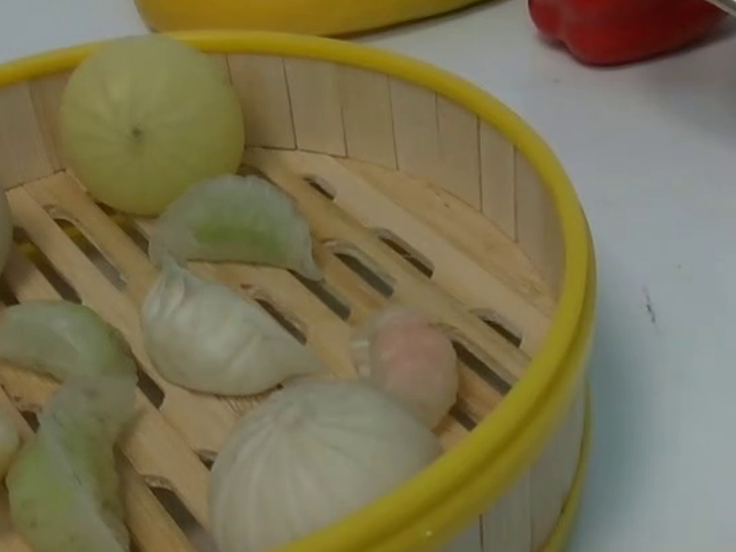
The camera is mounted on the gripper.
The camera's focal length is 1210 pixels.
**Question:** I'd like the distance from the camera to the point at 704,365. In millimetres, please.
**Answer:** 347 millimetres.

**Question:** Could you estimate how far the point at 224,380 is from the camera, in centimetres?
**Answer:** 29 centimetres.

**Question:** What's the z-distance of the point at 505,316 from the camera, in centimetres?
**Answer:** 32 centimetres.

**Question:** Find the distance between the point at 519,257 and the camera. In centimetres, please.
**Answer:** 34 centimetres.

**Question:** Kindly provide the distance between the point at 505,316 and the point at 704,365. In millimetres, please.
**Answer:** 67 millimetres.

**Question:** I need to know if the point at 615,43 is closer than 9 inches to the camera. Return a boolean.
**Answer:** False

